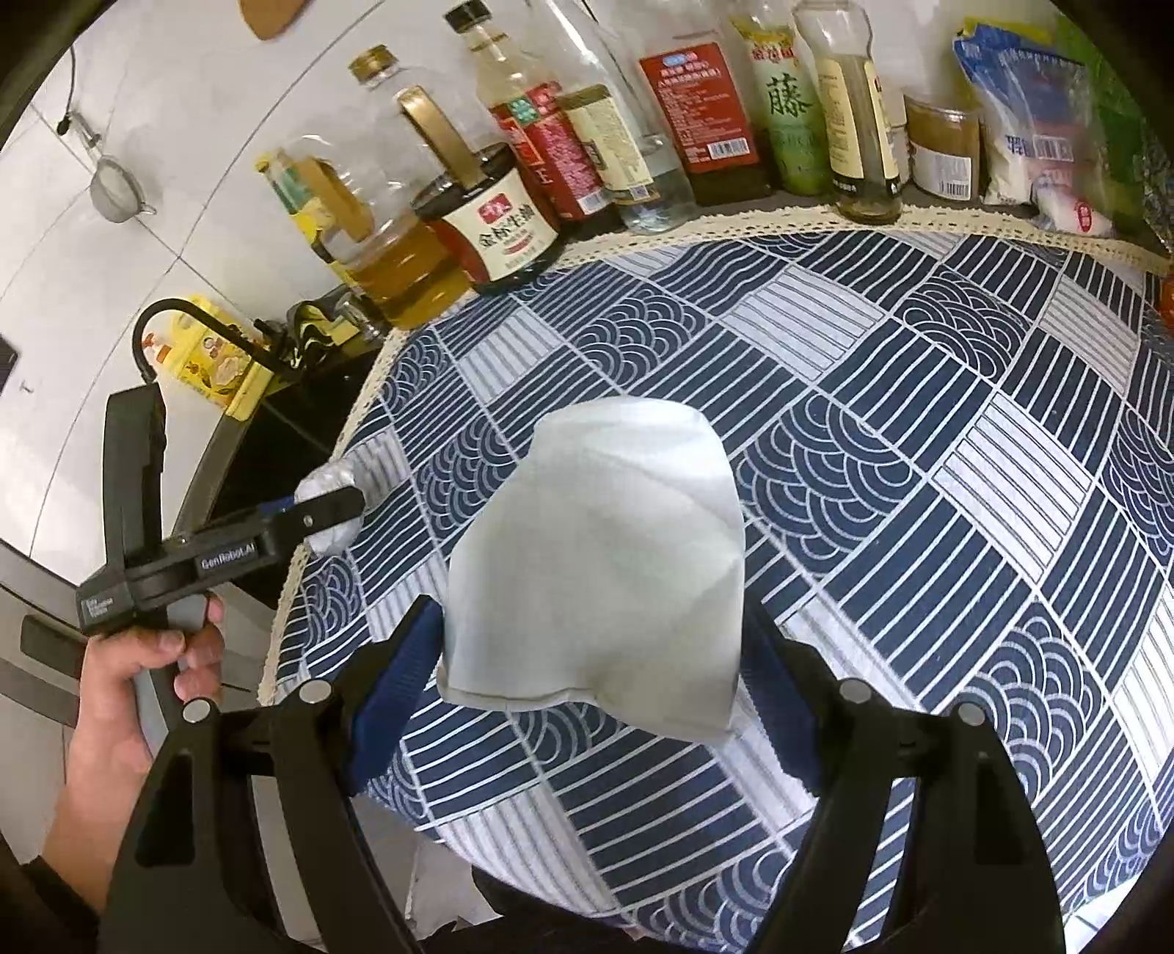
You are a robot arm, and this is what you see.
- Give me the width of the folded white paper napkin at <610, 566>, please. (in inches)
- 2.7 inches.
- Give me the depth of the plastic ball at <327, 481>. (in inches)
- 9.2 inches.
